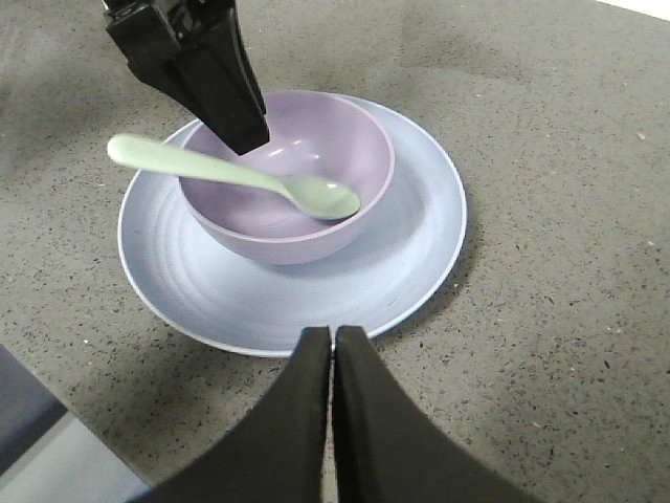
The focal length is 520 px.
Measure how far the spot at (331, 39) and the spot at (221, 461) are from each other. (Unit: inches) 20.6 in.
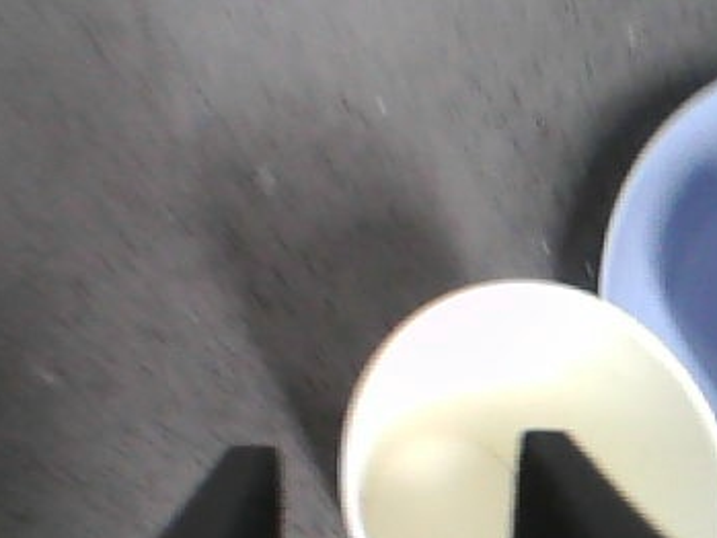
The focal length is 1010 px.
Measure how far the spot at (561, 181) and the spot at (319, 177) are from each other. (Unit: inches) 3.7 in.
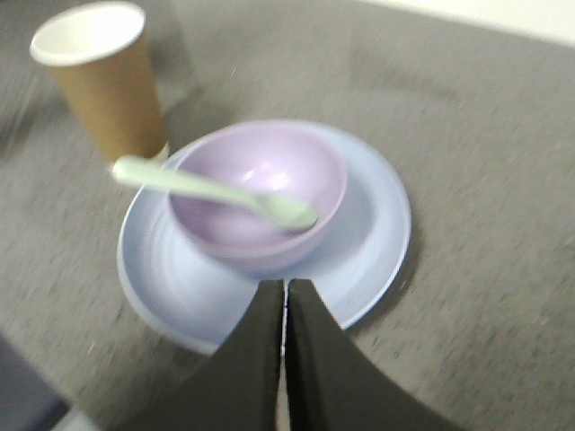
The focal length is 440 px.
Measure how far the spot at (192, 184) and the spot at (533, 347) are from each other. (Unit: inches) 10.5 in.
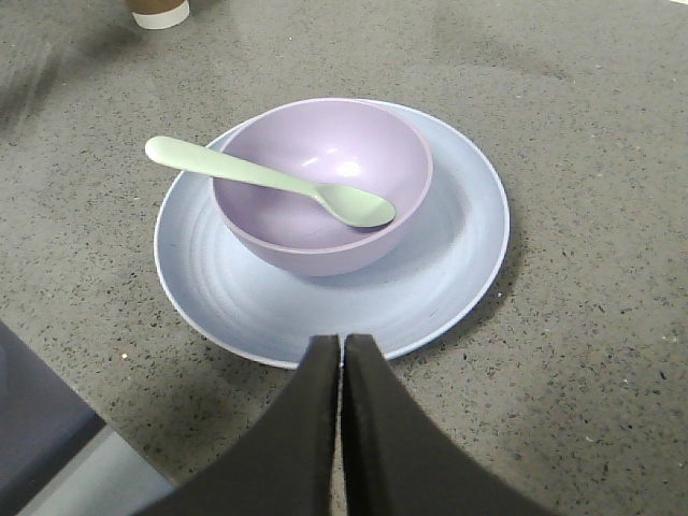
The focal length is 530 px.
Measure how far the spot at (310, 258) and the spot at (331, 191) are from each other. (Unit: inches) 3.0 in.
